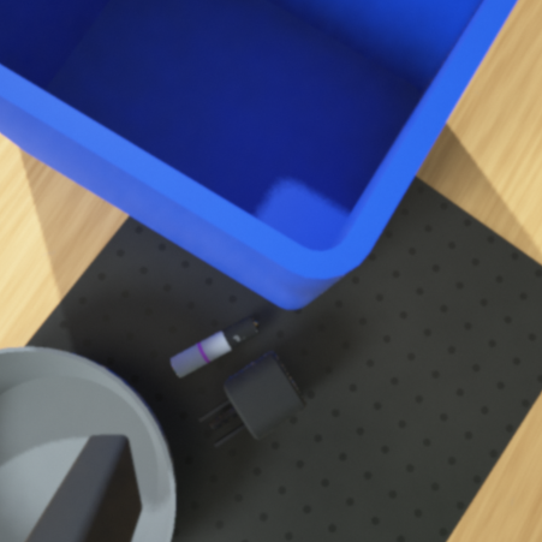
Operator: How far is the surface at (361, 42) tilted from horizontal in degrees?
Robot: 90
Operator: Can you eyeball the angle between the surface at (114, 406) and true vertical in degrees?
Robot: 90
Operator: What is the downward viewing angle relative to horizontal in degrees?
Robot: 83
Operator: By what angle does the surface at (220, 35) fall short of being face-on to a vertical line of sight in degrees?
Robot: 0
